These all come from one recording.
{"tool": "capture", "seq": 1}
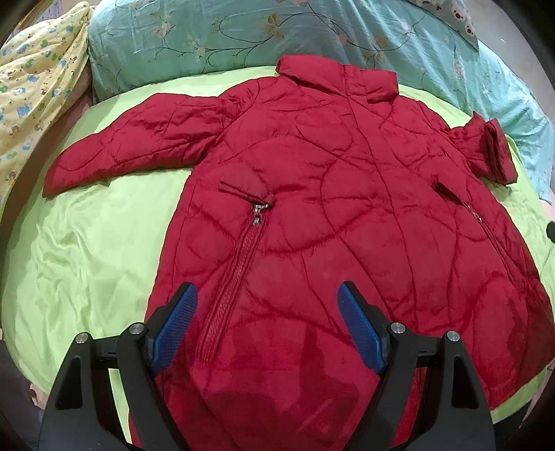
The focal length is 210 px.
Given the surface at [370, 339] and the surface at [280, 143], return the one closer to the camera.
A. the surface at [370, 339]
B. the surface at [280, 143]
A. the surface at [370, 339]
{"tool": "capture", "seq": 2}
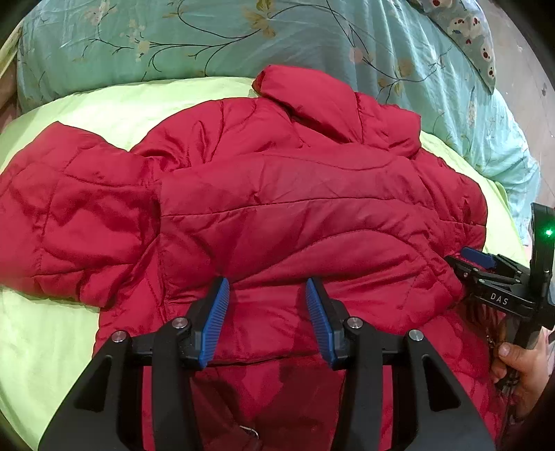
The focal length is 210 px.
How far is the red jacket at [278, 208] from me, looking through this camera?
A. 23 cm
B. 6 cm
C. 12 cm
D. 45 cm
C. 12 cm
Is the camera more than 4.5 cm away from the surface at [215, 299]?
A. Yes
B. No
A. Yes
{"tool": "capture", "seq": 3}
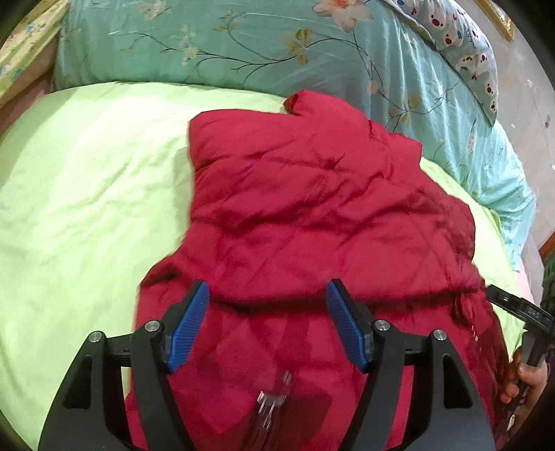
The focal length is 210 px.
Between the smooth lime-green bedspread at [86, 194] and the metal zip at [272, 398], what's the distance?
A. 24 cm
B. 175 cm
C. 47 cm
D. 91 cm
A. 24 cm
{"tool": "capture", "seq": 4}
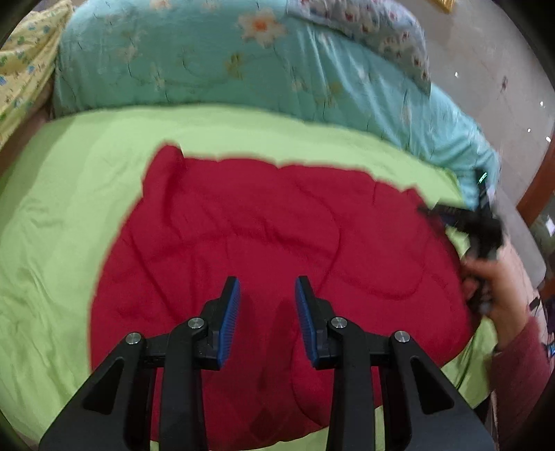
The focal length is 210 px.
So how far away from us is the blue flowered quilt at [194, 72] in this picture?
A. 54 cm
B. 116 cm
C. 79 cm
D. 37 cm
D. 37 cm
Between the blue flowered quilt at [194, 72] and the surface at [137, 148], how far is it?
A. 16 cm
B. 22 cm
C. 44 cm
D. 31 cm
B. 22 cm
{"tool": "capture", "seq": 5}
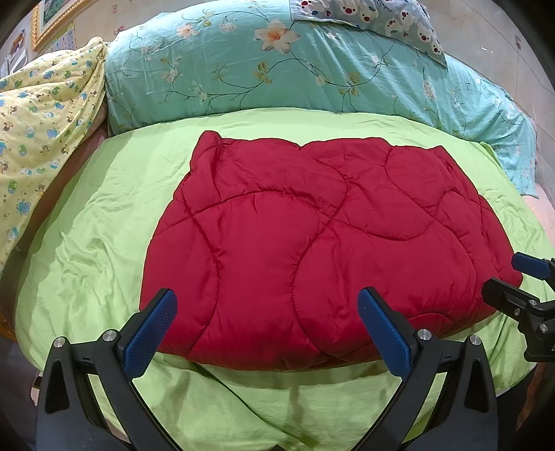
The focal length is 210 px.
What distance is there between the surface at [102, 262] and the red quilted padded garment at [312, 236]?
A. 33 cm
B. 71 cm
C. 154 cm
A. 33 cm
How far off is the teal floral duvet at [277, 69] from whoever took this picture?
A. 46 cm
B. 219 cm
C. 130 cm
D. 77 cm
A. 46 cm
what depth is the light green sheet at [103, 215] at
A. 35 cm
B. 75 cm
A. 35 cm
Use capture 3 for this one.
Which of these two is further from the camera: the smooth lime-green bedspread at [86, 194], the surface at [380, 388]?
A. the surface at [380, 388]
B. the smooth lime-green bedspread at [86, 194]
B. the smooth lime-green bedspread at [86, 194]
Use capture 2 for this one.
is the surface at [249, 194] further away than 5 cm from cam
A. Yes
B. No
A. Yes
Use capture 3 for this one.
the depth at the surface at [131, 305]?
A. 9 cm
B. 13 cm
B. 13 cm
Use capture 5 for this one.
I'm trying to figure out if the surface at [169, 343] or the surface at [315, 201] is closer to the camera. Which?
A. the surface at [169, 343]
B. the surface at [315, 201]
A. the surface at [169, 343]
